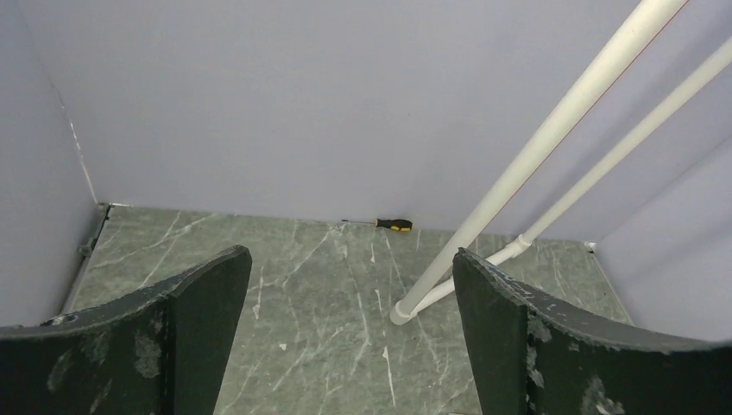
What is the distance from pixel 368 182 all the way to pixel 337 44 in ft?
0.943

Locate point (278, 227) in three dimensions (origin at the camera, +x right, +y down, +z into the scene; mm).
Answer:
(-178, 37, 767)

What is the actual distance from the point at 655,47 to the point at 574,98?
15.68 inches

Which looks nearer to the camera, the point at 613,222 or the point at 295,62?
the point at 295,62

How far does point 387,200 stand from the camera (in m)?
0.789

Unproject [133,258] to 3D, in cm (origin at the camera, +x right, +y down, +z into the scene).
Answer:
(-40.5, 8.4, 64.6)

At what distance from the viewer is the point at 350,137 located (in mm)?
653

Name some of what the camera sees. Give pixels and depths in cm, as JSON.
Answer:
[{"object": "vertical pole", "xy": [535, 156], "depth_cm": 37.2}]

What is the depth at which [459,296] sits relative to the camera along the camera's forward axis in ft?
0.456

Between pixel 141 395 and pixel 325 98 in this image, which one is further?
pixel 325 98

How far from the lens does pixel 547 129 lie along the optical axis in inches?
13.89

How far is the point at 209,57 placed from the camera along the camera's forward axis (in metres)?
0.521

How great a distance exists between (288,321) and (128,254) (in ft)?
0.998

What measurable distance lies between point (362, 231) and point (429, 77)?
36.4cm

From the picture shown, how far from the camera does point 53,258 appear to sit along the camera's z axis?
563mm

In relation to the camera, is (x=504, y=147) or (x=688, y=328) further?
(x=688, y=328)

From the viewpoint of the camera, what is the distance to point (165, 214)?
2.353 feet

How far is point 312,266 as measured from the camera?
2.396 ft
